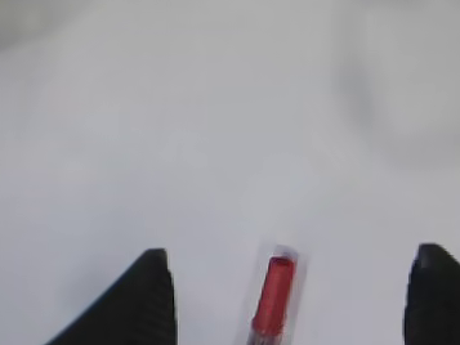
1. How far across, left or right, is the red glitter glue tube from the jaws?
Roughly 6 mm to the left.
2. From the tips of the fingers, how far forward along the approach axis is the red glitter glue tube?
120 mm.
3. In the gripper's own coordinates, how far up or down is the red glitter glue tube from its approach axis?
You need 119 mm down.
